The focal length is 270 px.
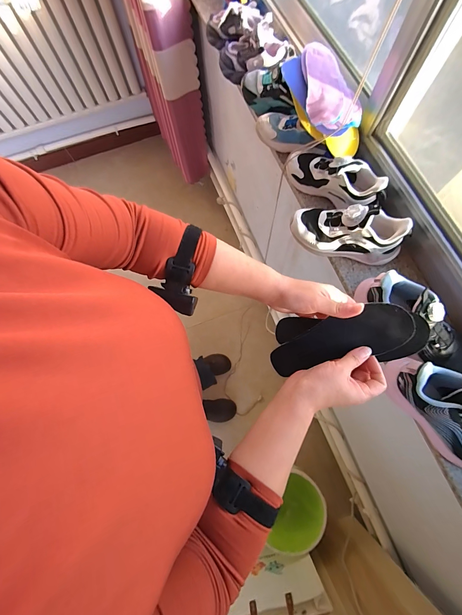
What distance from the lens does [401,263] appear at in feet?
1.80

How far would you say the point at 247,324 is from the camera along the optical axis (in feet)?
4.60

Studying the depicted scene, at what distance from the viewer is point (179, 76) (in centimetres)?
99.3

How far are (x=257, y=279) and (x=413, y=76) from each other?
412 millimetres

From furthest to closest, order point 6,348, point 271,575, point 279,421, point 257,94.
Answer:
1. point 271,575
2. point 257,94
3. point 279,421
4. point 6,348

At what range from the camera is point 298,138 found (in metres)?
0.58

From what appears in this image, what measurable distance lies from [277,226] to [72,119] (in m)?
1.35

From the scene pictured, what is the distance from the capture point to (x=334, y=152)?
54.5 centimetres

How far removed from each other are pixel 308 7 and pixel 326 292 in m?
0.78

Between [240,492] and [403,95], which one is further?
[403,95]

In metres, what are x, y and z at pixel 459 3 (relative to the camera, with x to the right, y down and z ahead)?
(0.288, -0.383, 0.345)

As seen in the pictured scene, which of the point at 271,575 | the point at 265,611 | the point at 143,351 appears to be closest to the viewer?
the point at 143,351

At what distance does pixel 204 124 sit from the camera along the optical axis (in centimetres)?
120.1

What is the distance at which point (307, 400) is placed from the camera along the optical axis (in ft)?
1.10

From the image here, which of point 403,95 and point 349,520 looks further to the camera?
point 349,520

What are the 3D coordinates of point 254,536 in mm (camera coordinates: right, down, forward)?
(25, 243, 290)

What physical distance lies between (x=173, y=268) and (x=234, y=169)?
97.4cm

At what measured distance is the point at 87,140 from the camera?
1.57 meters

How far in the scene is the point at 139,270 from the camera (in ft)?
1.13

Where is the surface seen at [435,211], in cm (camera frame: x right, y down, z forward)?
(35.8, -16.8, 48.0)

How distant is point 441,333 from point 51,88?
1783 millimetres

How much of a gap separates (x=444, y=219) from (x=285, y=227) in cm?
42.4

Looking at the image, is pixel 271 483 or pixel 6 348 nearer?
pixel 6 348
